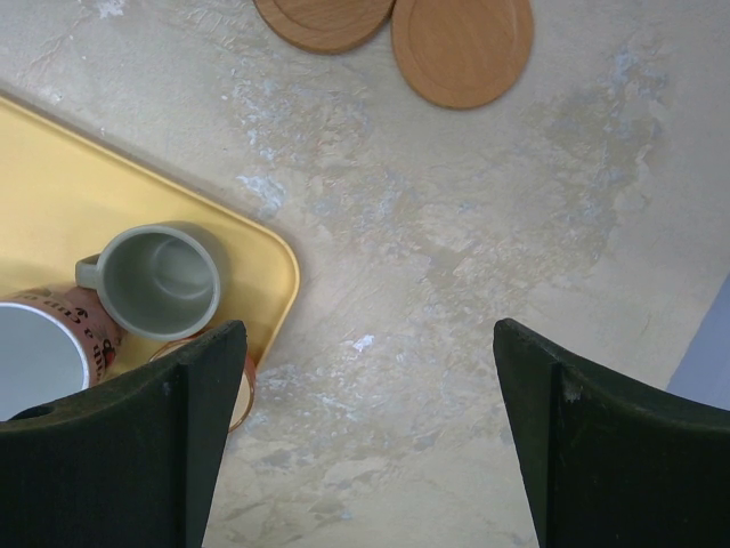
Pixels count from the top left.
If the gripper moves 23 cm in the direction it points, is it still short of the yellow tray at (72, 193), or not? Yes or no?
no
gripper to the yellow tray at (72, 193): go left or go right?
Looks like left.
